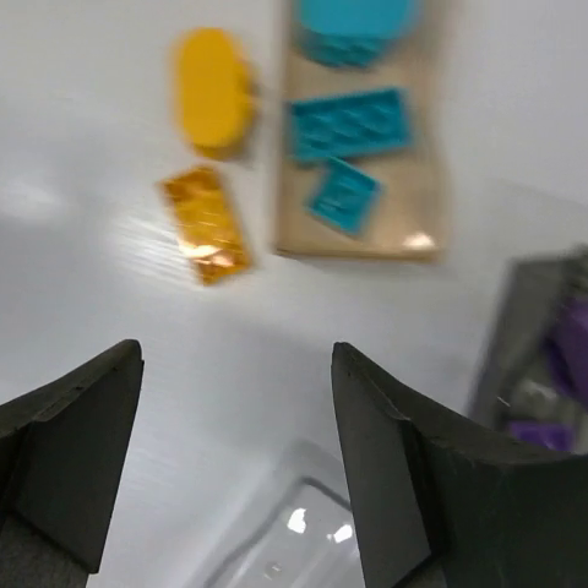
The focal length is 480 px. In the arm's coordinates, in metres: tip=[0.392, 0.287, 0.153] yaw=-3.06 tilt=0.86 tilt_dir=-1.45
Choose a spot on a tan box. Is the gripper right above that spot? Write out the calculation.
Tan box: pixel (363, 240)
Spot straight below the gripper: (257, 321)
Error right in the image ≈ 0.061 m
Error up in the image ≈ 0.046 m
Image right, in the arm's axes = (cos(yaw), sin(yaw)) = (cos(-3.06), sin(-3.06)) = (-0.997, -0.082)
Image up, in the arm's axes = (-sin(yaw), cos(yaw)) = (0.082, -0.997)
Move = error right × image right + error up × image up = 0.061 × (-0.997, -0.082) + 0.046 × (0.082, -0.997) = (-0.057, -0.051) m
Goal = tip + move = (0.392, 0.287) + (-0.057, -0.051) = (0.335, 0.236) m
Distance to move = √((-0.057)² + (-0.051)²) = 0.076 m
Lined up (within 0.02 m)? 0.076 ≥ 0.02, so no
